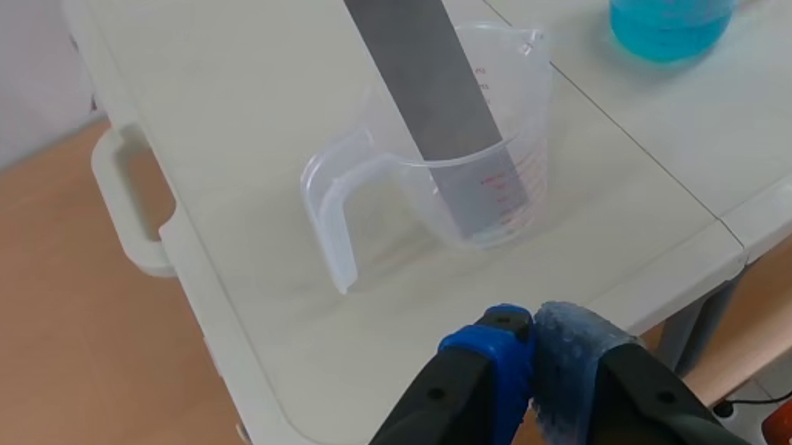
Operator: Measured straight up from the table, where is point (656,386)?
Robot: 0.196 metres
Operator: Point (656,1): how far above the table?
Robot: 0.044 metres
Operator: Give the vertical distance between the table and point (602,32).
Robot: 0.000 metres
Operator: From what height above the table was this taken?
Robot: 0.288 metres
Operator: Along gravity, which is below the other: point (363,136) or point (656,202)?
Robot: point (656,202)
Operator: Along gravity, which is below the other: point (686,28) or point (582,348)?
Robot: point (686,28)
